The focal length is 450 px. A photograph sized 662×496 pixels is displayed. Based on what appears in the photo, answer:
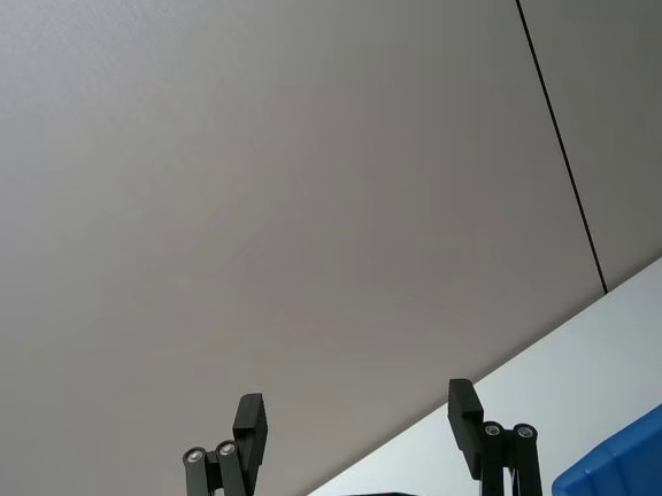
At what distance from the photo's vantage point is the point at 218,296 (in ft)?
1.38

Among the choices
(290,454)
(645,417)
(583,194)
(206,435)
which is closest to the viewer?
(645,417)

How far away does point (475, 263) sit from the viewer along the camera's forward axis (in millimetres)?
492

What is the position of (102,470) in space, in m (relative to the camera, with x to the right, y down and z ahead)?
(-0.211, 0.206, 0.419)

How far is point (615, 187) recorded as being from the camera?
1.726 feet

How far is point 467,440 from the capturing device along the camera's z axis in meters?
0.15

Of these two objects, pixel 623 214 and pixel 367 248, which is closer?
pixel 367 248

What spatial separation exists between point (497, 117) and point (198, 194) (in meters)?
0.31

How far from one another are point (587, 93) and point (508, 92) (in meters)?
0.10

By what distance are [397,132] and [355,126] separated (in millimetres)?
43

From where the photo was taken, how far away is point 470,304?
0.50 m

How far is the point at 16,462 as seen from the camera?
0.40 m

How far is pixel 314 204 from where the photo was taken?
16.92 inches

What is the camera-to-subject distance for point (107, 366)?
0.40 meters

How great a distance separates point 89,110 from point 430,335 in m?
0.39

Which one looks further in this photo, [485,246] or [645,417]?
[485,246]

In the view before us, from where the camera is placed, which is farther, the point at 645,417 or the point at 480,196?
the point at 480,196

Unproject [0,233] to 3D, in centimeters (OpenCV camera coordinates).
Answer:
(-26.2, -1.1, 36.3)

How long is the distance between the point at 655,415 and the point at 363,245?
0.27m

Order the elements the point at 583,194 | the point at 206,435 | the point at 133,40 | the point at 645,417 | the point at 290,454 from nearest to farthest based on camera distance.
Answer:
the point at 645,417 < the point at 133,40 < the point at 206,435 < the point at 290,454 < the point at 583,194

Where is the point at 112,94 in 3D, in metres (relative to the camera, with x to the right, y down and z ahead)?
(-0.176, -0.123, 0.366)

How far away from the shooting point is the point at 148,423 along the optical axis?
0.42 meters

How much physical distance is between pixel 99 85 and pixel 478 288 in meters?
0.41
